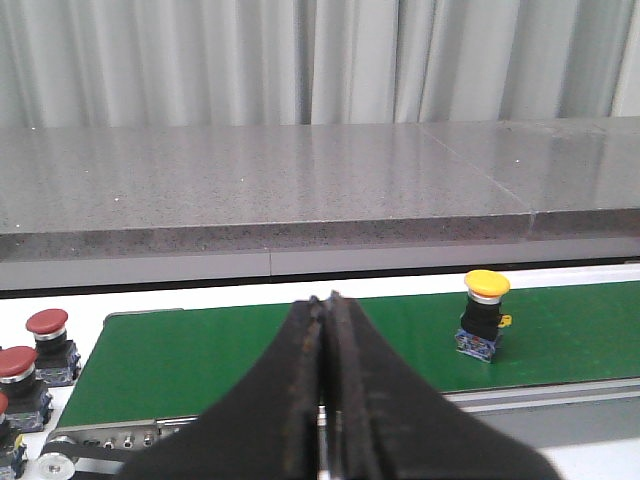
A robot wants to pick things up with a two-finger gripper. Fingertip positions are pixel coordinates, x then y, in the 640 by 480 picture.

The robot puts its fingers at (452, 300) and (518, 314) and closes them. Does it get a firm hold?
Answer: Yes

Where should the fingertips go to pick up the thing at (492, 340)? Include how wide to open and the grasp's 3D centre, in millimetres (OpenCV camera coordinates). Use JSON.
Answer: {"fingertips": [[450, 300], [516, 320]], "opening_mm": 60, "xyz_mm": [147, 85, 449]}

